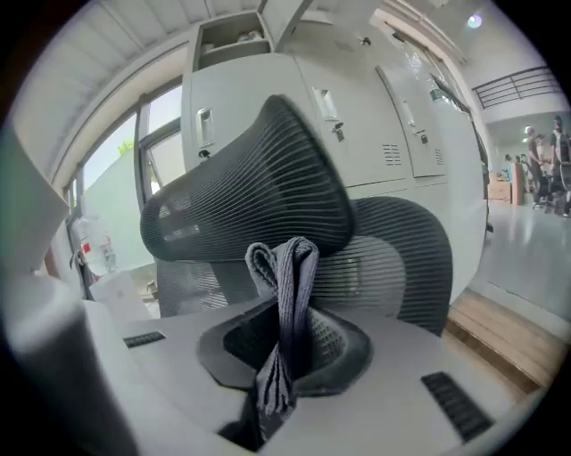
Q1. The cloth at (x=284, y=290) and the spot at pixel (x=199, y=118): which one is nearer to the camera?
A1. the cloth at (x=284, y=290)

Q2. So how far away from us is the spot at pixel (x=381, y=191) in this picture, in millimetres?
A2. 315 mm

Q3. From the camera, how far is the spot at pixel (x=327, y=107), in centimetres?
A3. 26.8 cm

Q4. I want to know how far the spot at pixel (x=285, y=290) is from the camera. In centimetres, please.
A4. 8.5 cm

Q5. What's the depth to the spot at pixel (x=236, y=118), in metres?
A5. 0.252 m

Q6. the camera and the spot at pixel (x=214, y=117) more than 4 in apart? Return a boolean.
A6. true

